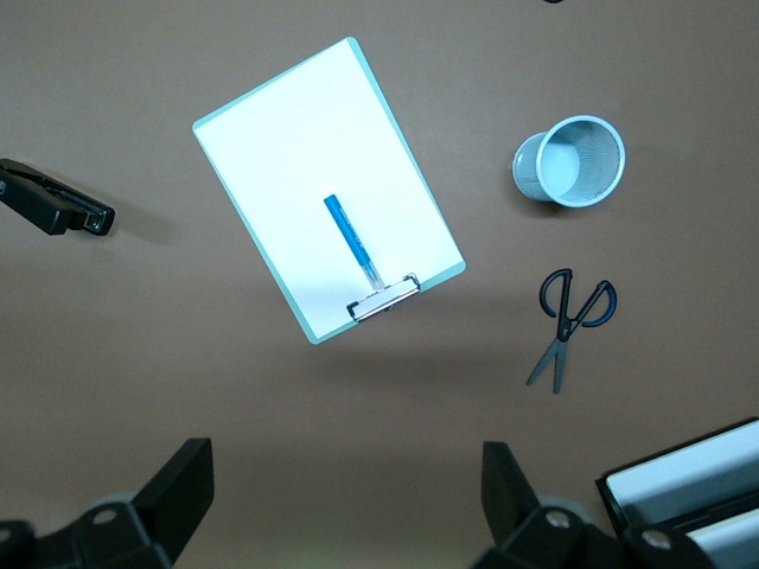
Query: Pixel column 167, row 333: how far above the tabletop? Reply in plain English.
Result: Its height is 0.000 metres.
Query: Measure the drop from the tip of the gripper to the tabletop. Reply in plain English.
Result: I'd estimate 0.422 metres.
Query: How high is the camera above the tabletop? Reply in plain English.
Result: The camera is at 0.574 metres.
